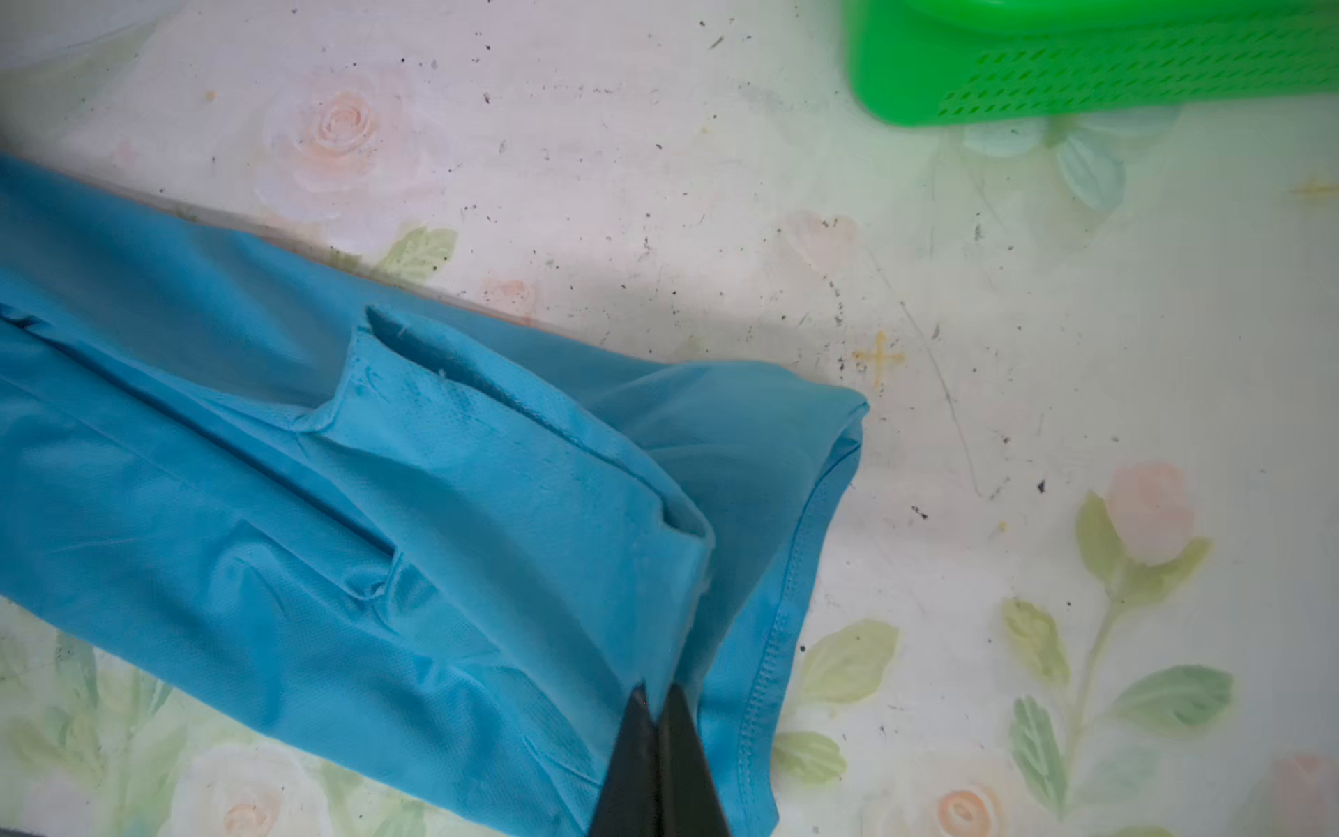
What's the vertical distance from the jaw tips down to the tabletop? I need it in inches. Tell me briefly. The tips are 5.6 inches up.
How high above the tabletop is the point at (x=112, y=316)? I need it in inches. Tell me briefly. It's 0.9 inches up.
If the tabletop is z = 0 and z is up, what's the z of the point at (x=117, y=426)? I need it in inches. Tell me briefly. It's 0.7 inches up.
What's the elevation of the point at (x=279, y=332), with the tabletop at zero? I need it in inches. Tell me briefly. Its height is 0.7 inches.
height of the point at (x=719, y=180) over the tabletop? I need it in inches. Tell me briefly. It's 0.0 inches up.
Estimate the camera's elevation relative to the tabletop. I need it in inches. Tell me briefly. The camera is at 9.5 inches.
